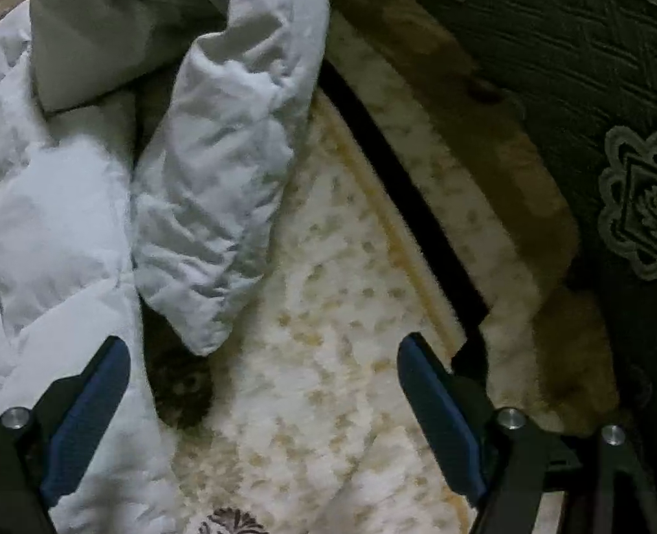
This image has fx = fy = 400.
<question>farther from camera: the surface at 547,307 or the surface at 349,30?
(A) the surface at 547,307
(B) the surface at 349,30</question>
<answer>(B)</answer>
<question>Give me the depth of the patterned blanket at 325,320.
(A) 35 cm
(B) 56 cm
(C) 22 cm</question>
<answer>(C)</answer>
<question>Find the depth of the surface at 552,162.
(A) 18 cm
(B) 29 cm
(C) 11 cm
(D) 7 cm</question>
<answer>(A)</answer>
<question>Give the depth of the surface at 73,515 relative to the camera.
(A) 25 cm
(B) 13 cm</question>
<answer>(B)</answer>
